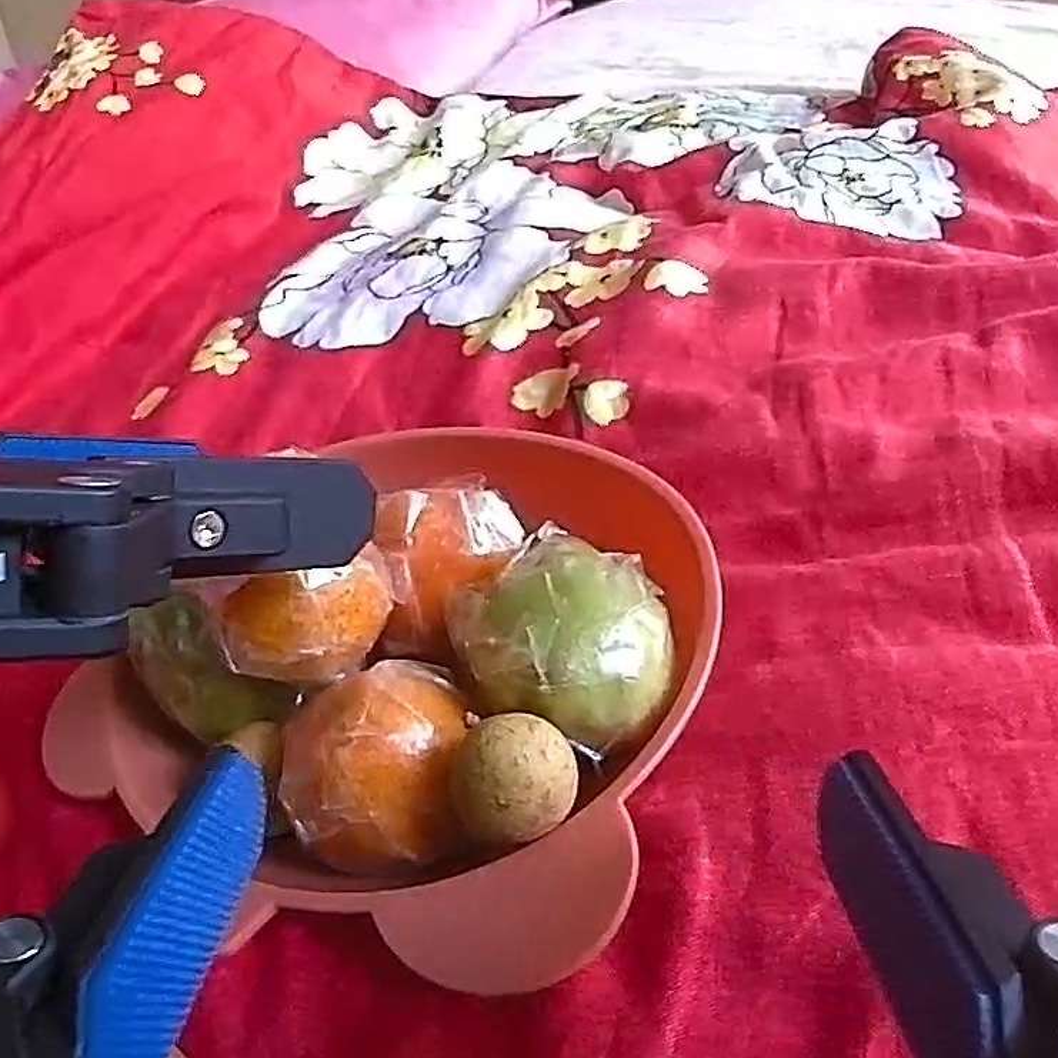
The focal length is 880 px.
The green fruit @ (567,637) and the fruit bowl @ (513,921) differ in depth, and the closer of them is the fruit bowl.
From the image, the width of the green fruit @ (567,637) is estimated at 3.8 centimetres.
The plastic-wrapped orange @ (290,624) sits 16.3 centimetres from the camera.
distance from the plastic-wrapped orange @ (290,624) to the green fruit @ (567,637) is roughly 5.3 centimetres
